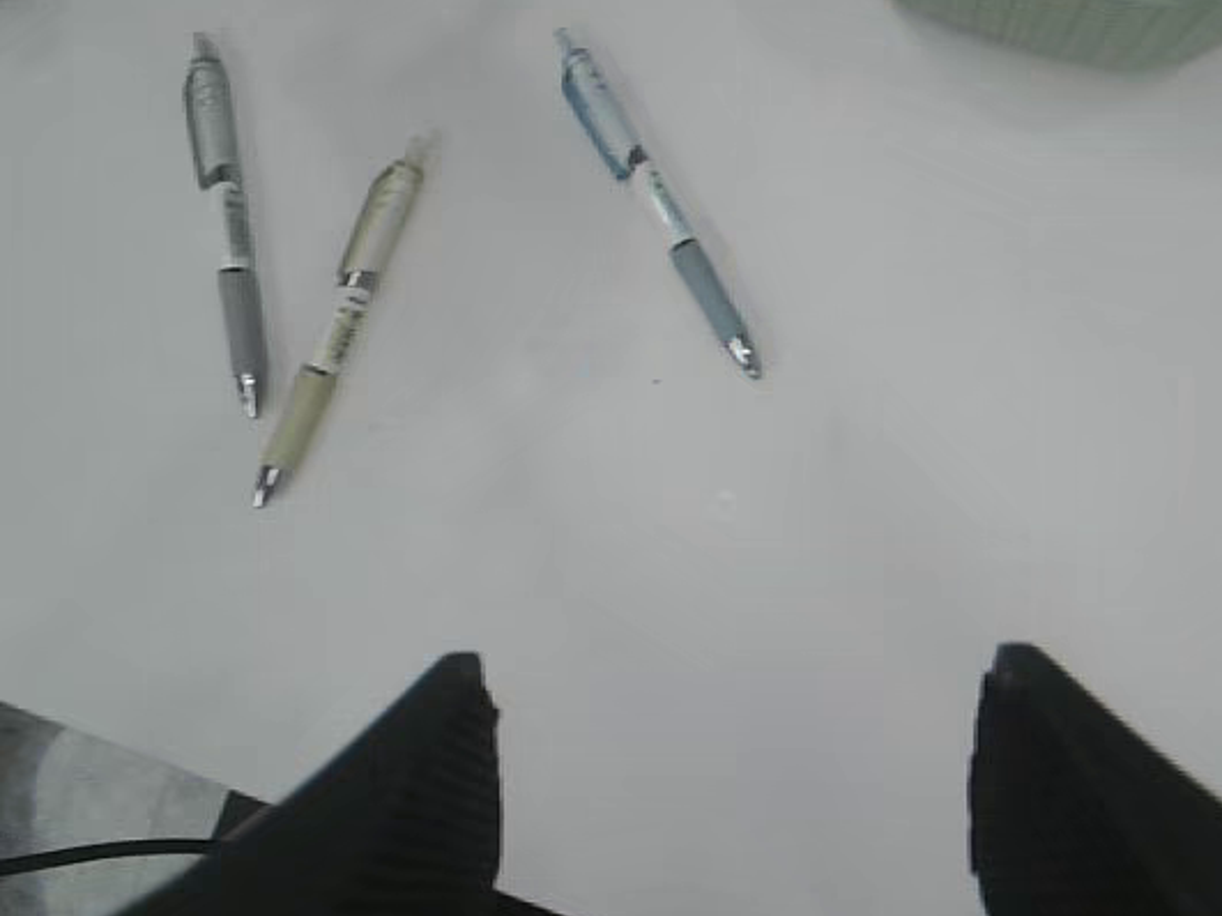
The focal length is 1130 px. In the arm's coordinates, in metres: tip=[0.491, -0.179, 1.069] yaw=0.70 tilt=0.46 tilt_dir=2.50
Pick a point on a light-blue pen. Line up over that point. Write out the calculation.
Light-blue pen: at (585, 86)
Where the gripper would land: (803, 535)
Gap right in the image ≈ -0.080 m
Gap up in the image ≈ 0.166 m
Image right, in the arm's axes = (cos(yaw), sin(yaw)) = (cos(0.70), sin(0.70)) = (0.765, 0.644)
Image up, in the arm's axes = (-sin(yaw), cos(yaw)) = (-0.644, 0.765)
Move = gap right × image right + gap up × image up = -0.080 × (0.765, 0.644) + 0.166 × (-0.644, 0.765) = (-0.168, 0.075) m
Goal = tip + move = (0.491, -0.179) + (-0.168, 0.075) = (0.323, -0.104) m
Length of the move = √((-0.168)² + 0.075²) = 0.184 m
Lined up before moving (within 0.02 m)? 0.184 ≥ 0.02, so no
